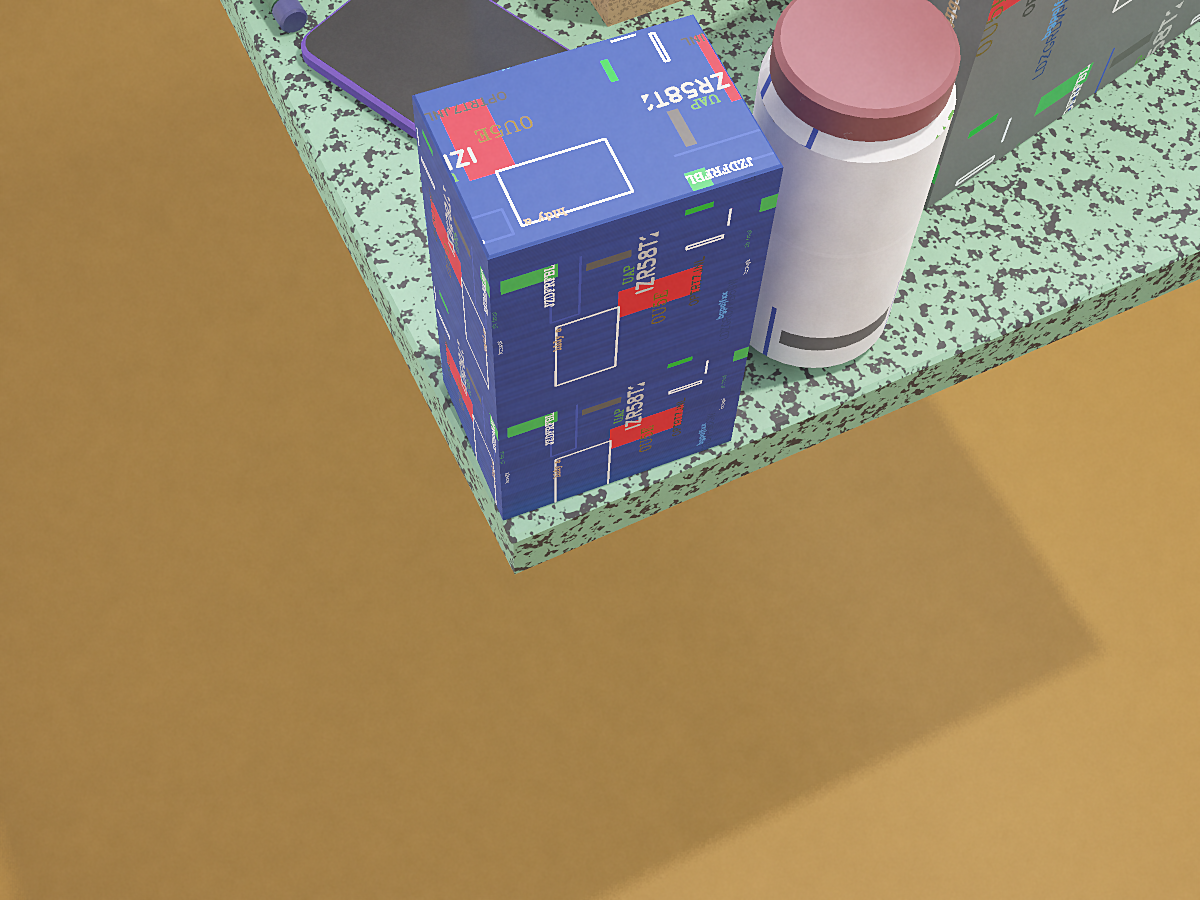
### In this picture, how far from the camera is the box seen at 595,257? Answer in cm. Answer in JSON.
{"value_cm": 46.8}

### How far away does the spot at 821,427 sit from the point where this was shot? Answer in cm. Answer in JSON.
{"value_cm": 62.7}

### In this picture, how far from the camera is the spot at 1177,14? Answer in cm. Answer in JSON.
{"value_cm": 69.3}

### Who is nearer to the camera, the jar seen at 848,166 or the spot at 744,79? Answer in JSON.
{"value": "jar seen at 848,166"}

